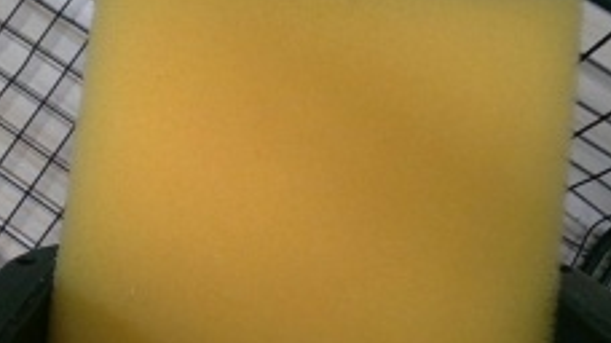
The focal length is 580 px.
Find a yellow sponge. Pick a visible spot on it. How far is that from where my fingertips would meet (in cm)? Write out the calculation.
Where the fingertips would meet: at (270, 269), depth ≈ 11.2 cm
Yellow sponge: at (314, 277), depth ≈ 7.7 cm
Forward = object depth - fingertip depth = 7.7 - 11.2 = -3.5 cm
Right of the fingertips ≈ 0.3 cm
Down from the fingertips ≈ -0.1 cm
Straight-line distance = sqrt(forward^2 + right^2 + down^2) = sqrt((-3.5)^2 + 0.3^2 + (-0.1)^2) = 3.5 cm
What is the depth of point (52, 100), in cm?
18.1
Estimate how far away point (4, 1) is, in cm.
18.6
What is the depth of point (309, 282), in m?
0.077
